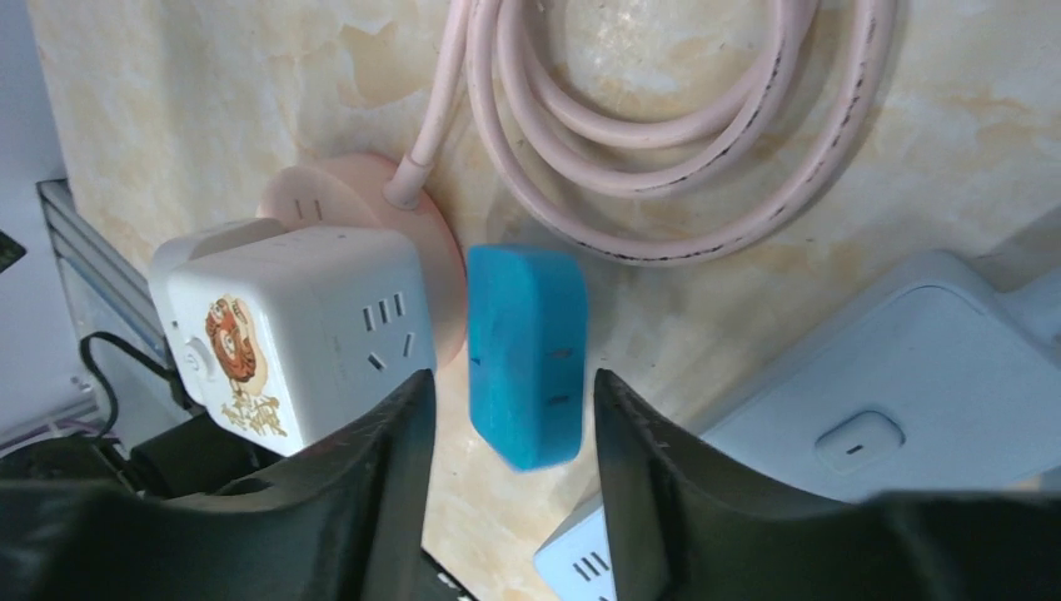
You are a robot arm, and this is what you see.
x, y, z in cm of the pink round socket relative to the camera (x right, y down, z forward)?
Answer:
(-7.3, -4.1, 19.6)
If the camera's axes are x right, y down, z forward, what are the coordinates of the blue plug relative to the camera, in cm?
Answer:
(-0.1, -0.1, 14.8)
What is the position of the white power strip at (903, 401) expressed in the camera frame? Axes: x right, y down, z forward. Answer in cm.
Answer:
(7.9, 2.0, 11.3)
